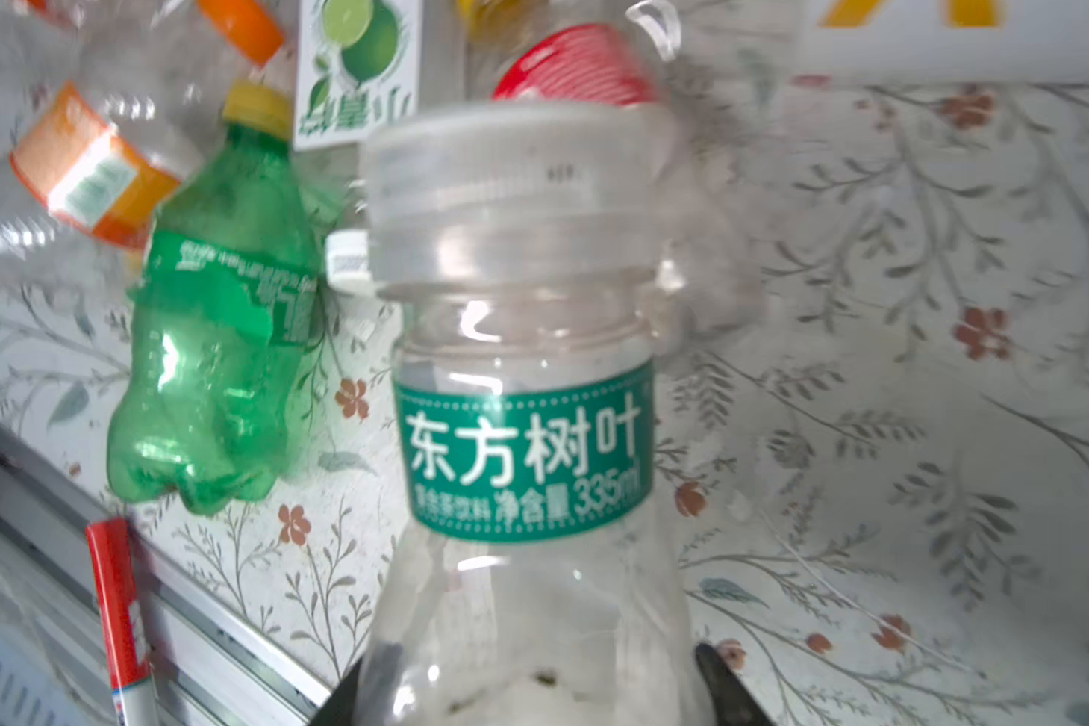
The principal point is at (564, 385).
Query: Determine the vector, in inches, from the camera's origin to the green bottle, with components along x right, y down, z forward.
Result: (-5.1, 0.7, 7.5)
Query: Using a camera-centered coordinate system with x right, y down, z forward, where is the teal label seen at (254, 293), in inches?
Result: (-4.3, -1.3, 7.5)
